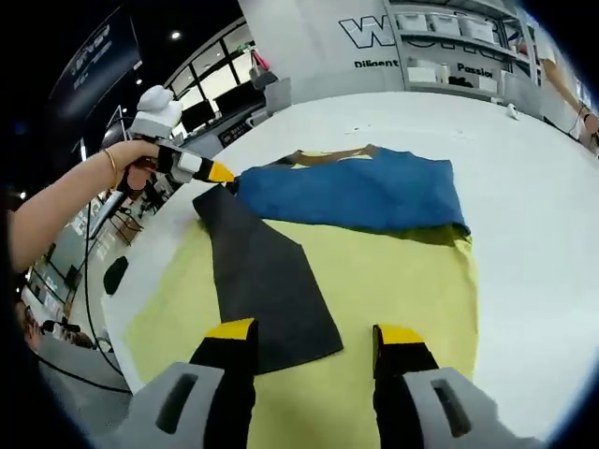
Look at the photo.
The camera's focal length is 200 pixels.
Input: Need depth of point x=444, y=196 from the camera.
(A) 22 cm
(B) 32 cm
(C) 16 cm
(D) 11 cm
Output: C
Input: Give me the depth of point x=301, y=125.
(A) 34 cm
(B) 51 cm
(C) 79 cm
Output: B
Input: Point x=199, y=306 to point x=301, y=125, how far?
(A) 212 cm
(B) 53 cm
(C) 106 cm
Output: B
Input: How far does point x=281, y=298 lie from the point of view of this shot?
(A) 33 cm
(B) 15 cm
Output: B
